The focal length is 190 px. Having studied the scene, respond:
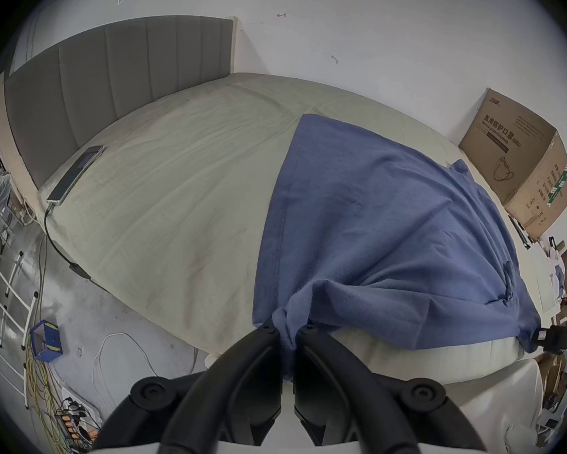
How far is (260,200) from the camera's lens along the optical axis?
0.214m

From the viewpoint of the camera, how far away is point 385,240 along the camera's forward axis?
186 millimetres

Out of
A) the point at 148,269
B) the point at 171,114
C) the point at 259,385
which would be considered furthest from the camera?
the point at 171,114

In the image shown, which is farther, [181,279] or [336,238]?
[336,238]

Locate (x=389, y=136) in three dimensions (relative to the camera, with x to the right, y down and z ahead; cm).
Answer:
(29.5, -25.8, 44.1)

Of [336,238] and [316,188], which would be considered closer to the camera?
[336,238]

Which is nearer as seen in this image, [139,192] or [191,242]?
[191,242]

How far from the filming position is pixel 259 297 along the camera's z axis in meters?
0.147

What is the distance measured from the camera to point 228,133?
313 millimetres

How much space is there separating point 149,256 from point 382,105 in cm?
108.7

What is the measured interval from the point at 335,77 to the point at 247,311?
3.834ft

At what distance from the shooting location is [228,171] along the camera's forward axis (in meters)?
0.242

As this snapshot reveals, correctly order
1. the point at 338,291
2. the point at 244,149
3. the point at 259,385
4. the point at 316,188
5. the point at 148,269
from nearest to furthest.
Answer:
the point at 259,385, the point at 338,291, the point at 148,269, the point at 316,188, the point at 244,149

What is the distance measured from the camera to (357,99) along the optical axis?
0.704 meters

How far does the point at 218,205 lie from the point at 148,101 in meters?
0.647

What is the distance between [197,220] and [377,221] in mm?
203

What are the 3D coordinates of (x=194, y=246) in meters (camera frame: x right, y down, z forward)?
(-0.085, 0.018, 0.168)

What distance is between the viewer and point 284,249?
17.7 cm

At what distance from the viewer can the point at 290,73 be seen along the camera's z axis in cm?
86.0

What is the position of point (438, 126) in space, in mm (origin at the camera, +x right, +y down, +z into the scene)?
(933, -629, 791)

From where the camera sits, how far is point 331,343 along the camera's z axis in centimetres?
7.1

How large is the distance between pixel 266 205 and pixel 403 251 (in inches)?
6.51

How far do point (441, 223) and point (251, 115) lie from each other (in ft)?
1.407
